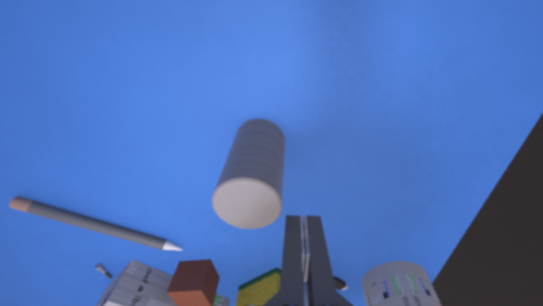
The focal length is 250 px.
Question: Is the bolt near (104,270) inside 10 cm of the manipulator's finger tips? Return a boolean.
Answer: false

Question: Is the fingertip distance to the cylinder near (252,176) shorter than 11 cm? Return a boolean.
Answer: true

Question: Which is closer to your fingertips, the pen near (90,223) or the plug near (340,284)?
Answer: the plug

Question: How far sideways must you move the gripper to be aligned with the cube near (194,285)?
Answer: left by 9.7 cm

